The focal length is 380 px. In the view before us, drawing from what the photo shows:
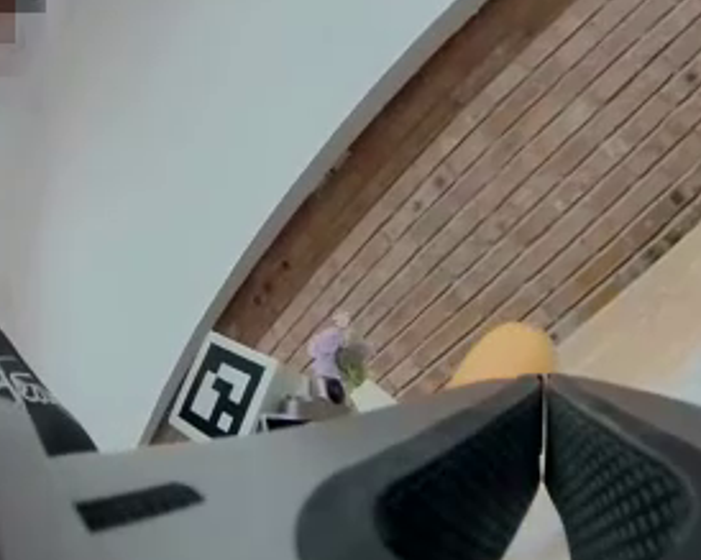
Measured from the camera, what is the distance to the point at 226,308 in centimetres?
151.5

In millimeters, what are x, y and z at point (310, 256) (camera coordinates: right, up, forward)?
(-117, 66, 1225)

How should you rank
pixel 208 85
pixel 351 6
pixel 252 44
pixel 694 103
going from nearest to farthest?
pixel 694 103 < pixel 351 6 < pixel 252 44 < pixel 208 85

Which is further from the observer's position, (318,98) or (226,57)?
(226,57)

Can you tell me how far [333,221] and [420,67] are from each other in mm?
486

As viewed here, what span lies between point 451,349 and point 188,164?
969 mm

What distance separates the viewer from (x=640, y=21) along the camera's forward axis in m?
0.55

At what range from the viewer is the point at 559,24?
2.176 ft

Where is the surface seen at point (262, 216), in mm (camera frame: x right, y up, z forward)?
(-242, 165, 1125)

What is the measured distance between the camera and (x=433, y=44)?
0.78 meters

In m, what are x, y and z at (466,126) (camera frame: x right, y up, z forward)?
(0.257, 0.365, 0.856)

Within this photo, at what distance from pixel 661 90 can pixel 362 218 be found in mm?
833

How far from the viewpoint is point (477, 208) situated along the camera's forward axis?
89.1 cm

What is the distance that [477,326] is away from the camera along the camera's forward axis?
0.97m

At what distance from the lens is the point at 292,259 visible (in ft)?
4.16

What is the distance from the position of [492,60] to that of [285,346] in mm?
1082

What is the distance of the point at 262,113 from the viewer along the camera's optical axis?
105.2 cm

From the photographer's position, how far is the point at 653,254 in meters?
0.67

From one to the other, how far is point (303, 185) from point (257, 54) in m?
0.39

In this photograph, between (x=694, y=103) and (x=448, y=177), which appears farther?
(x=448, y=177)

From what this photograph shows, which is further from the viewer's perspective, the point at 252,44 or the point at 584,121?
the point at 252,44

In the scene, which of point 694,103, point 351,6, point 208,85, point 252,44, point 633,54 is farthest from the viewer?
point 208,85

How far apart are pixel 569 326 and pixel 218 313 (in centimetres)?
110.2
